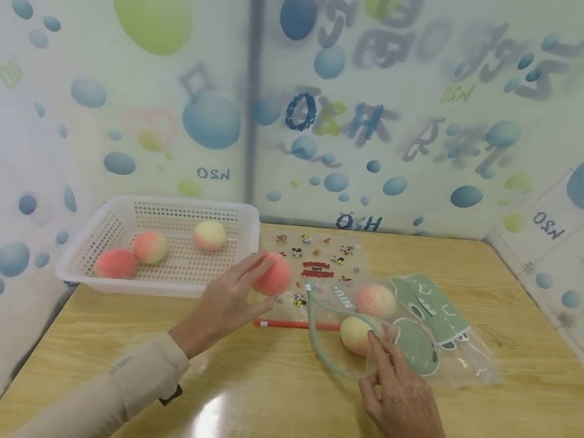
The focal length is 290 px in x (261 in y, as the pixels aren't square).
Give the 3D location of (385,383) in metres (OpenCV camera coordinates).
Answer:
(0.118, 0.231, 0.377)

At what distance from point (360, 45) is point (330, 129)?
0.171 meters

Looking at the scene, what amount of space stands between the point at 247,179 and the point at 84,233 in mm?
368

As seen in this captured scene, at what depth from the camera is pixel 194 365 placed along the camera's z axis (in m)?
0.465

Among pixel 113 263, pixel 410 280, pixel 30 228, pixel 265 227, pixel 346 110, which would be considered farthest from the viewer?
pixel 265 227

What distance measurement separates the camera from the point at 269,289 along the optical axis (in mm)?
441

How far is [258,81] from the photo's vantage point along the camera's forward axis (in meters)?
0.539

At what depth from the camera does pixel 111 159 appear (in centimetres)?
63.7

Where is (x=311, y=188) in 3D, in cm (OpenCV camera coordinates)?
(4.9, -8.6, 73.2)

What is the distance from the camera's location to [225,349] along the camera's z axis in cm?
50.0

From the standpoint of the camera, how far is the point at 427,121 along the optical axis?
0.623 metres

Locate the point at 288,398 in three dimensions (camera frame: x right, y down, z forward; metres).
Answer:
(-0.006, 0.316, 0.460)

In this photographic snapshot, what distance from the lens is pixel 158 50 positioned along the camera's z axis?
482 mm

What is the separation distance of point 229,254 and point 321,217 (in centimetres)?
27.3

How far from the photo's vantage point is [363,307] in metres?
0.568

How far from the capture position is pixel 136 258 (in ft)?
1.901

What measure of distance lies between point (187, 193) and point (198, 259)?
189mm

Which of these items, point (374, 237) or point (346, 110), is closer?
point (346, 110)

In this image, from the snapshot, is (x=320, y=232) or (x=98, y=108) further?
(x=320, y=232)

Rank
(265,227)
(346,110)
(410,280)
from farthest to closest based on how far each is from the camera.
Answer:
(265,227), (410,280), (346,110)

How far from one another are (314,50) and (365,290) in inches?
20.15

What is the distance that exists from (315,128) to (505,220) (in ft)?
1.881

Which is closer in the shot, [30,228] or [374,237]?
[30,228]
